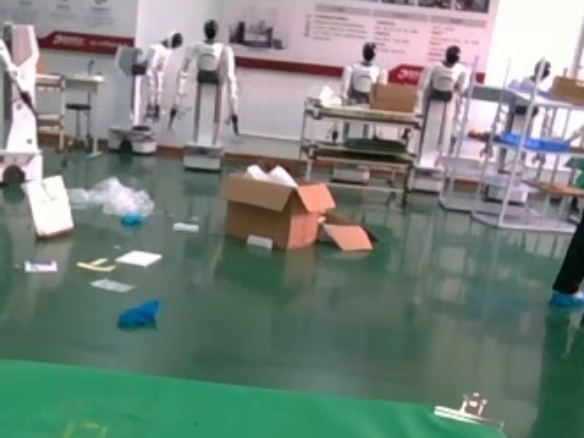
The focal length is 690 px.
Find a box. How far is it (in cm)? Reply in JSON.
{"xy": [280, 213], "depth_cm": 428.8}
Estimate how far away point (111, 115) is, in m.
6.044
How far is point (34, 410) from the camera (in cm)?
71.0
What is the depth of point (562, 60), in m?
5.582
